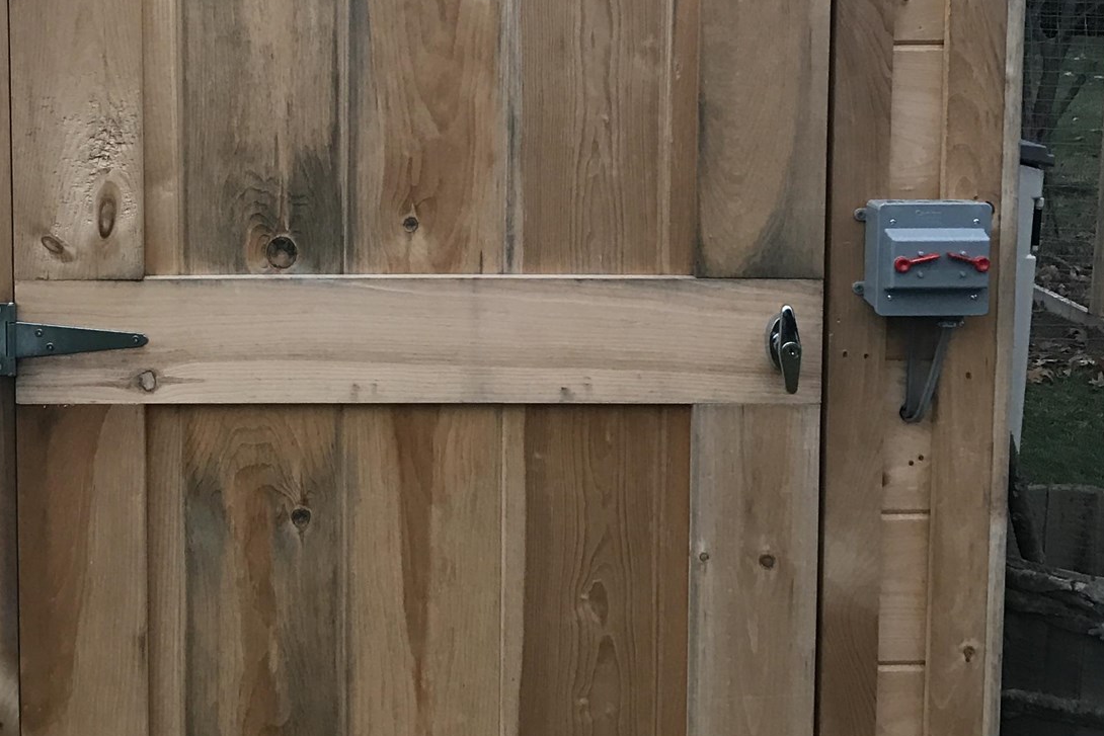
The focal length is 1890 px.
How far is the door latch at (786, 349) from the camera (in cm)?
207.8
